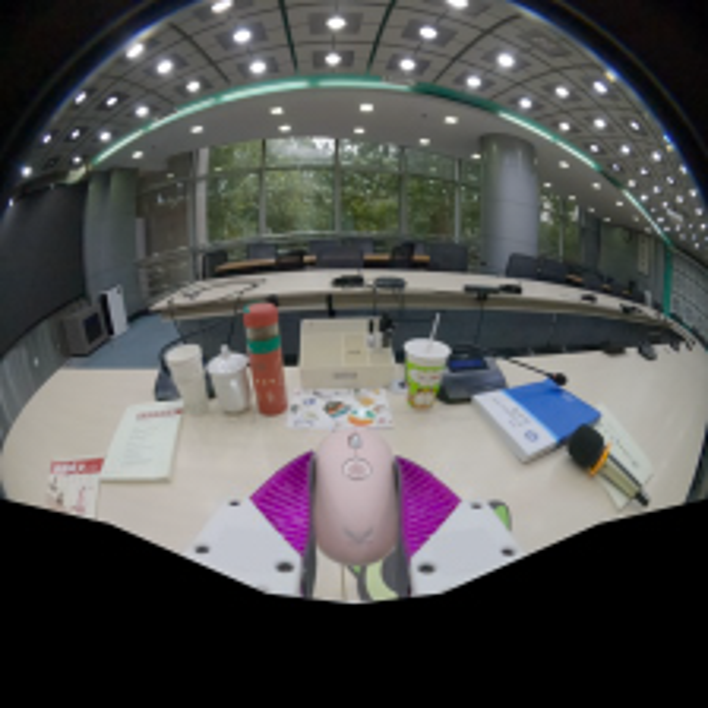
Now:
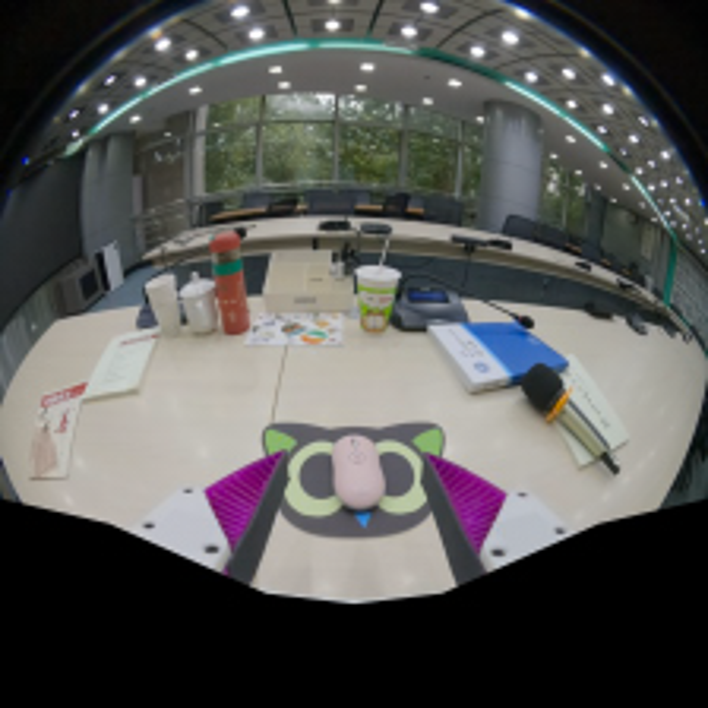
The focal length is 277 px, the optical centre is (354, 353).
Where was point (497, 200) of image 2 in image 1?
[498, 240]
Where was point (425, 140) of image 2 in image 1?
[420, 182]
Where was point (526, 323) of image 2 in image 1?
[559, 380]
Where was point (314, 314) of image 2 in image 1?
[355, 390]
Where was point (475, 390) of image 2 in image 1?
[528, 459]
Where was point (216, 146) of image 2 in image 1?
[217, 192]
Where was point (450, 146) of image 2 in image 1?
[446, 187]
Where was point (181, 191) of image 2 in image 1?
[184, 238]
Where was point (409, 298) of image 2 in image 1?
[450, 368]
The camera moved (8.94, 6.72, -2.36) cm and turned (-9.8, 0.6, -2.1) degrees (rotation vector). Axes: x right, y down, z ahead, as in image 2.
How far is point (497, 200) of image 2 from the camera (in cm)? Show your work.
Match in image 1: (498, 240)
Lens distortion: too large to triangulate
Estimated depth ≈ 313.3 cm
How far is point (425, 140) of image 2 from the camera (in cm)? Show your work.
Match in image 1: (420, 182)
Lens distortion: too large to triangulate
Estimated depth ≈ 398.6 cm
